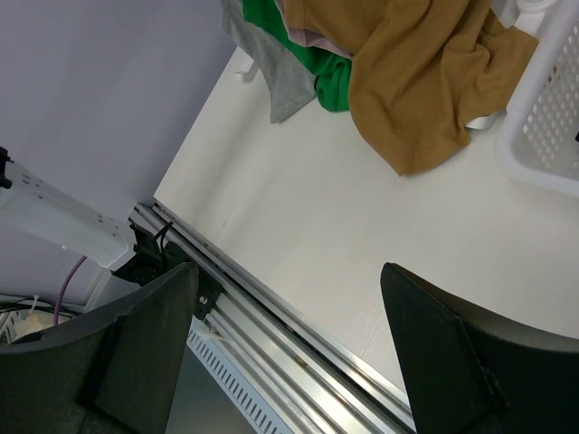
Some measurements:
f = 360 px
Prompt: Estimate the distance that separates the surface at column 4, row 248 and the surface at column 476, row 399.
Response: 35.5 in.

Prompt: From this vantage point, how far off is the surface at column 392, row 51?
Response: 18.8 in.

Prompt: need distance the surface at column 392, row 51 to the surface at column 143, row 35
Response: 21.3 in.

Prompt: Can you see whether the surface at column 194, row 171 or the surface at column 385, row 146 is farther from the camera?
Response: The surface at column 194, row 171.

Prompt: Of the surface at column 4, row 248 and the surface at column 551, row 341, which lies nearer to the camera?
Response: The surface at column 551, row 341.

